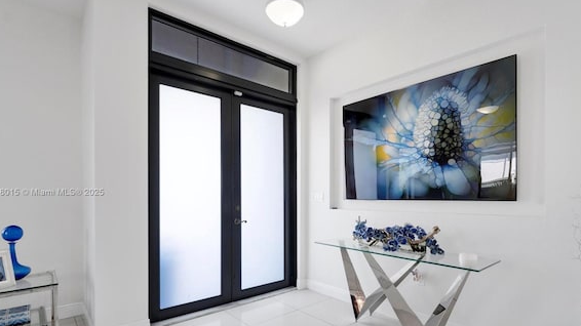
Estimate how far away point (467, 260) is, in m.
2.195
